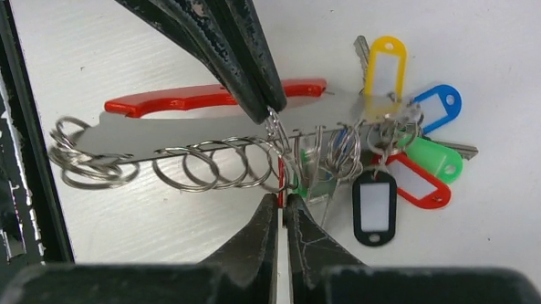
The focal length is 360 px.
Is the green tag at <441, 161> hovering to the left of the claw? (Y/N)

N

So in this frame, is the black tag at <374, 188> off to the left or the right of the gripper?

right

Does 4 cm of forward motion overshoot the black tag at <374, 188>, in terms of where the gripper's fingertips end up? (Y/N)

Y

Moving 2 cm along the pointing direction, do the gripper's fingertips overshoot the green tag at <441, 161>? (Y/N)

N

